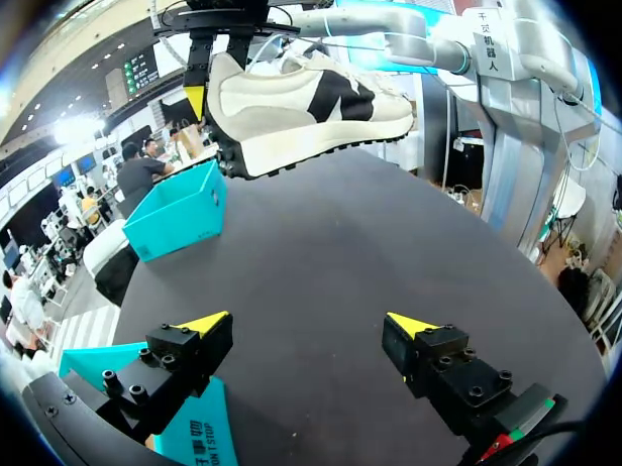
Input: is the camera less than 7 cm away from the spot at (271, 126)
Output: no
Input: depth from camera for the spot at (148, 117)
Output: around 449.2 cm
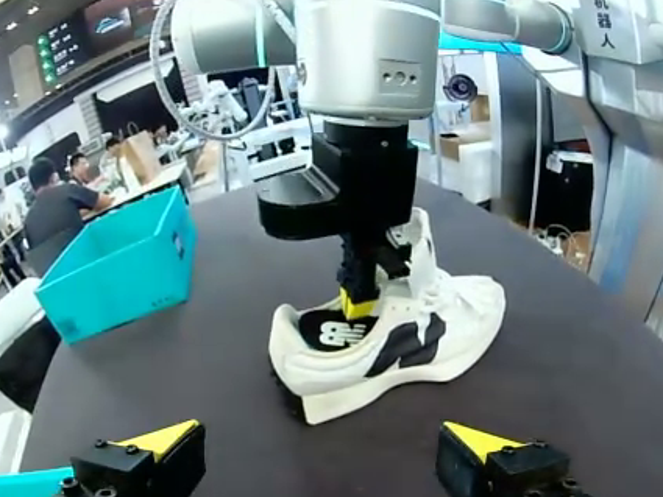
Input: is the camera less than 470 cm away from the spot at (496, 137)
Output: yes
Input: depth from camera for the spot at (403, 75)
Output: around 17.8 cm
